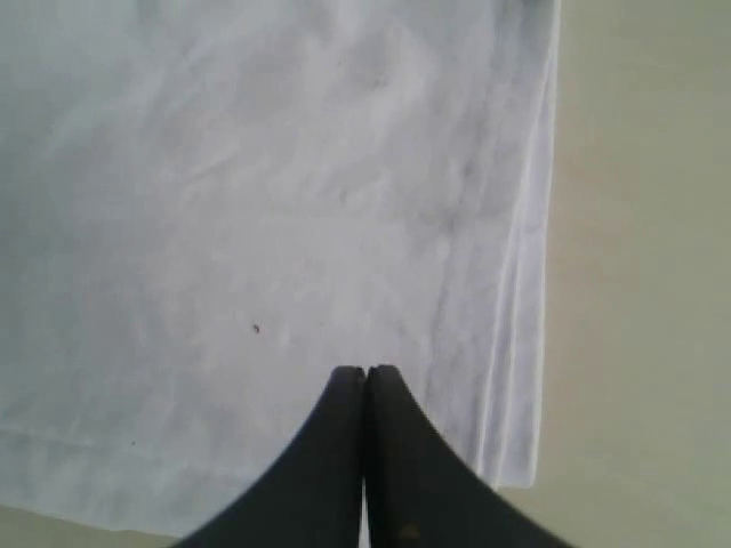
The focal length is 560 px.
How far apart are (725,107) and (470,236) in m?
0.102

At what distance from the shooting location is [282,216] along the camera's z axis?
0.227 m

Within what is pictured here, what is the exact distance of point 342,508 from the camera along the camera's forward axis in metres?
0.068

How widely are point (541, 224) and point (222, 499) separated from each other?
160 millimetres

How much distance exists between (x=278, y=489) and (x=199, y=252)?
0.557 feet

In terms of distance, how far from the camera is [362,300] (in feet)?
0.714

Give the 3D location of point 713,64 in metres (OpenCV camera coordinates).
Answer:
(0.128, -0.069, 0.209)

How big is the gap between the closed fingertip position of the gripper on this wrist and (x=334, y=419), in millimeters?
29

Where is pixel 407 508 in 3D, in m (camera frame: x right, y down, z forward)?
(0.005, 0.031, 0.068)

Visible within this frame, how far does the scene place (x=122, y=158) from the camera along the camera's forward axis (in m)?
0.239

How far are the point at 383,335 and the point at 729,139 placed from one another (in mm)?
144

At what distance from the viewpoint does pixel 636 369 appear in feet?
0.653

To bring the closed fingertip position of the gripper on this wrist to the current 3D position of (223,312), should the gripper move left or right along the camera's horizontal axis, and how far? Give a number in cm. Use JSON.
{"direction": "left", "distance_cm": 5.6}

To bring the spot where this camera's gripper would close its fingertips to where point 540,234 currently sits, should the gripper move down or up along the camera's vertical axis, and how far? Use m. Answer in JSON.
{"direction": "up", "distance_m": 0.038}

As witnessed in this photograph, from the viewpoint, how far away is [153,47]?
0.245 metres

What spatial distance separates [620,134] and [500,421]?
11.5cm

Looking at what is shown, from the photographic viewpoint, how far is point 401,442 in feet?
0.281

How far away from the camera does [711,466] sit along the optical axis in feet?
0.628

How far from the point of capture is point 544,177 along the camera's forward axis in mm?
213

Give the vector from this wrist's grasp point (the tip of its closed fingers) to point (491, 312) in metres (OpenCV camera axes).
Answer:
(0.048, -0.009, 0.089)

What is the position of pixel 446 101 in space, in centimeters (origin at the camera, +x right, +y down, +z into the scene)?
(3.2, -6.0, 22.3)

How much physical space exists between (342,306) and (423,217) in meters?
0.047
